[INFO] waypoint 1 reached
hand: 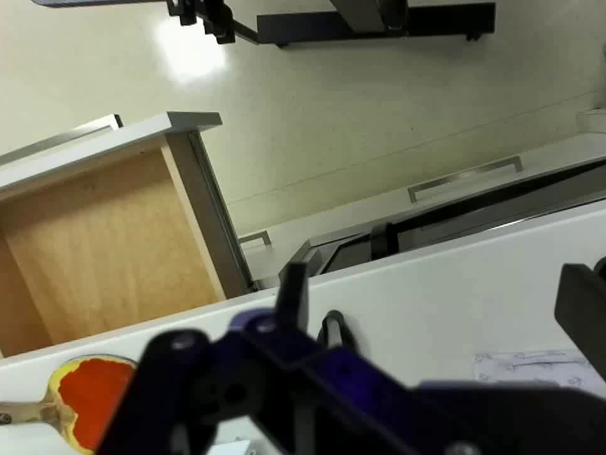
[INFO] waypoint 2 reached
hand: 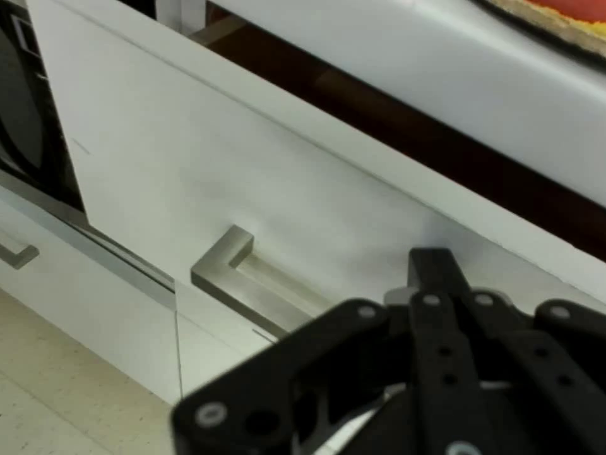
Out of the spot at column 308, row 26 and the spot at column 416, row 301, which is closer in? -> The spot at column 416, row 301.
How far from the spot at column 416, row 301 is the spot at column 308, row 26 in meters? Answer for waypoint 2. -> 0.141 meters.
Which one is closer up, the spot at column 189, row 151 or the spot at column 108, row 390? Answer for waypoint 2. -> The spot at column 189, row 151.
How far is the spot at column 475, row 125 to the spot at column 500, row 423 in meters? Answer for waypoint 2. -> 0.142 meters.
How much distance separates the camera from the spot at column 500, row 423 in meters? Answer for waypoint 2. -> 0.083 meters.
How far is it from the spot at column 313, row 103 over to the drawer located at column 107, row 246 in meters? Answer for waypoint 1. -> 0.838 meters.
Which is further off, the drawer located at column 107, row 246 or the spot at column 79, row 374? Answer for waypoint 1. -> The drawer located at column 107, row 246.
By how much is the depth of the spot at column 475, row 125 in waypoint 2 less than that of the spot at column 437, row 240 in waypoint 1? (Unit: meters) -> 0.574 meters.
